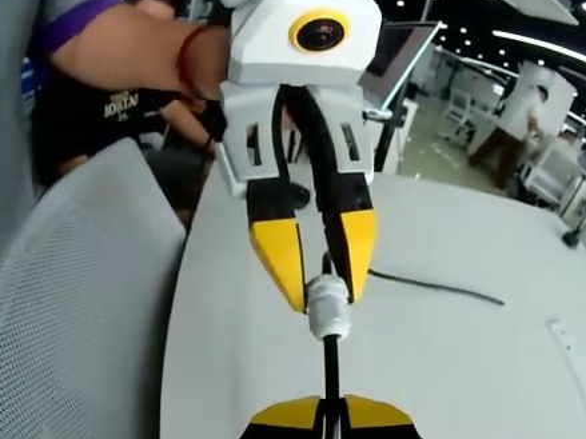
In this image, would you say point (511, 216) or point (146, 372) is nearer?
point (146, 372)

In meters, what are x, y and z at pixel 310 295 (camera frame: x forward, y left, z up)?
(0.127, -0.008, -0.035)

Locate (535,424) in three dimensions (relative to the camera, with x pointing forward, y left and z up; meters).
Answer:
(0.178, -0.297, -0.242)

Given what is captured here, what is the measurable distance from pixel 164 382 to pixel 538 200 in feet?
10.497

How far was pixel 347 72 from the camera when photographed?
0.143 meters

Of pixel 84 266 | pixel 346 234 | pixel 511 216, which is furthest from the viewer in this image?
pixel 511 216

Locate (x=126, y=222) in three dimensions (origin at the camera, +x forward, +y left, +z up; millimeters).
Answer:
(283, 190, 3)

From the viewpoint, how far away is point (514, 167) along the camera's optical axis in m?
2.579

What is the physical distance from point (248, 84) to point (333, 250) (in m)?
0.104

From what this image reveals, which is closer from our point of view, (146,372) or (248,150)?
(248,150)

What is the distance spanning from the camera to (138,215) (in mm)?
306

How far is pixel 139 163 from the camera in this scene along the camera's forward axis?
0.319m

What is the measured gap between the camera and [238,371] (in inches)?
9.43

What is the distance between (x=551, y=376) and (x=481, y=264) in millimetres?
241

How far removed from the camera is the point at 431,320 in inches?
12.27

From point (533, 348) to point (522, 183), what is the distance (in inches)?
112.02

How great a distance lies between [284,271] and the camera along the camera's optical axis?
0.434ft

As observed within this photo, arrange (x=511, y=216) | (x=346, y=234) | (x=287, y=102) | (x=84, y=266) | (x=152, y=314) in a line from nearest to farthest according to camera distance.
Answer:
(x=346, y=234), (x=287, y=102), (x=84, y=266), (x=152, y=314), (x=511, y=216)

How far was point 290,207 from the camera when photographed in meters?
0.139

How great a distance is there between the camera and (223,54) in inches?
6.51

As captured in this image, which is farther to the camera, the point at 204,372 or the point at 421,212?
the point at 421,212

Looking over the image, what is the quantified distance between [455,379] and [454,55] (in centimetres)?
612.7

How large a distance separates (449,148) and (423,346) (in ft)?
13.857
